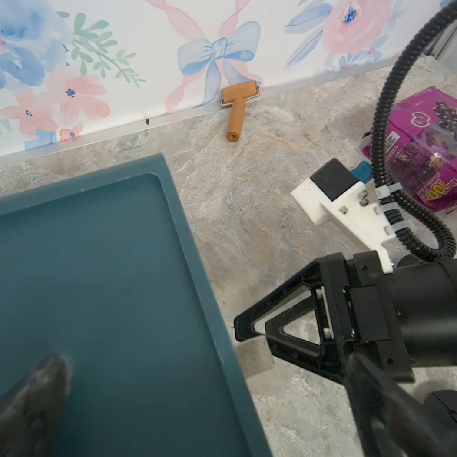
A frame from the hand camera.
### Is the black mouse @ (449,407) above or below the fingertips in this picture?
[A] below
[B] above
A

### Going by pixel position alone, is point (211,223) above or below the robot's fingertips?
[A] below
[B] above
B

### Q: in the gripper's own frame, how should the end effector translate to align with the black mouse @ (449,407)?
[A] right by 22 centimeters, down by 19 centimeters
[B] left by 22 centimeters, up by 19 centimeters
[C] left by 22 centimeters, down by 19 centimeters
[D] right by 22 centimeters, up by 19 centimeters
A

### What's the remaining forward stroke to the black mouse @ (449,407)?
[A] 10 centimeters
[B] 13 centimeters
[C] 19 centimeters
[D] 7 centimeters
A

